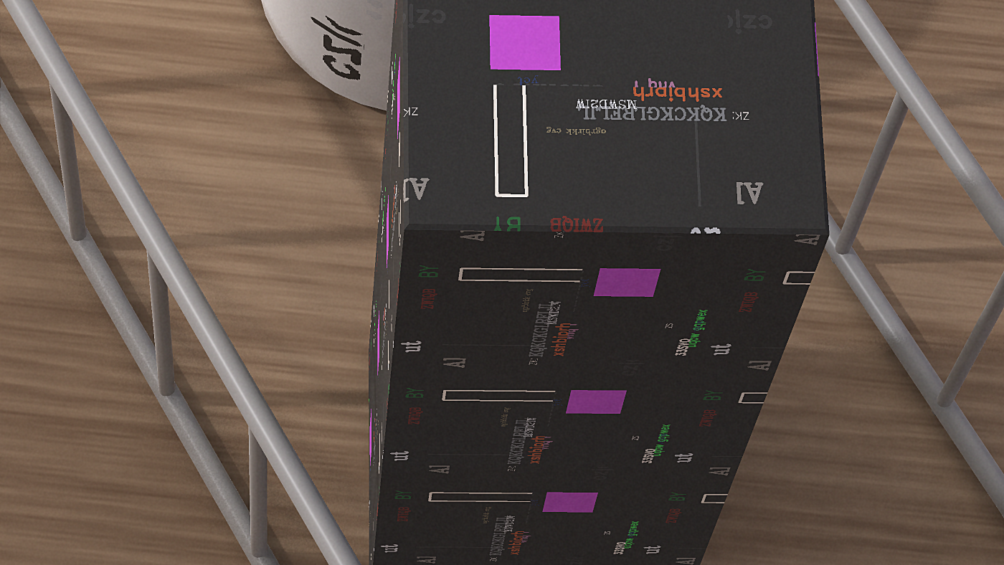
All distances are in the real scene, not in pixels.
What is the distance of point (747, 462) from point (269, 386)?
0.12 metres

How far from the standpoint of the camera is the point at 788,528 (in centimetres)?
74.7

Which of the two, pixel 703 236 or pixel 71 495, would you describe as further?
pixel 71 495

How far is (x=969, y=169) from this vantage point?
0.68 meters

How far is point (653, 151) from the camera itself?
0.55 metres

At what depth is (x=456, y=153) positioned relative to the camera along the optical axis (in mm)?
544

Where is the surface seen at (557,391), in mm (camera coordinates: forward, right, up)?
(608, 11, -21)

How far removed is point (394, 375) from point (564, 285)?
53 mm

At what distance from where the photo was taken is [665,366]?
0.60 metres

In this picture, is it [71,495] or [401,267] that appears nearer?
[401,267]

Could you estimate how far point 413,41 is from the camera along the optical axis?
1.812ft

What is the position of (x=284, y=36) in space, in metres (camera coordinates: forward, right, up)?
(0.777, -0.054, 0.061)

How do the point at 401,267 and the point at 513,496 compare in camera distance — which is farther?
the point at 513,496

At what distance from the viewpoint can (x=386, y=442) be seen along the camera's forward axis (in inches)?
24.91

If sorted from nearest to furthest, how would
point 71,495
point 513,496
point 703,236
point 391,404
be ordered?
1. point 703,236
2. point 391,404
3. point 513,496
4. point 71,495

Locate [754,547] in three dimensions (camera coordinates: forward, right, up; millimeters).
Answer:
(744, 60, -63)

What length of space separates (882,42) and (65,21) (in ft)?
0.71

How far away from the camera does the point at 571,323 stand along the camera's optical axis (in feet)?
1.90

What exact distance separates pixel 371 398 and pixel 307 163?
0.257ft

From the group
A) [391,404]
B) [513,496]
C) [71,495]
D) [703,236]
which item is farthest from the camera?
[71,495]

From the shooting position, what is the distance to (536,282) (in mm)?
560

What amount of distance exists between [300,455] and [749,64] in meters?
0.23

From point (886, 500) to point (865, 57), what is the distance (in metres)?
0.12
